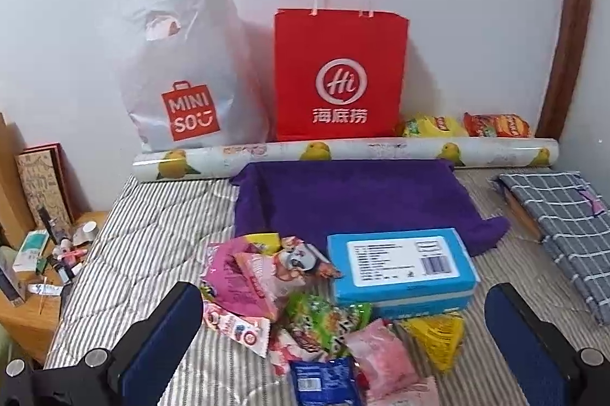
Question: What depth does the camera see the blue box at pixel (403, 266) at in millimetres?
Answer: 346 millimeters

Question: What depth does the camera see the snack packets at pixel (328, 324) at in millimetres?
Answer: 282 millimeters

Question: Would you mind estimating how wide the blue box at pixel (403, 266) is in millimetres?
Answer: 100 millimeters

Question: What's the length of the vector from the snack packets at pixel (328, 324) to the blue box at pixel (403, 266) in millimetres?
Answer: 106 millimeters

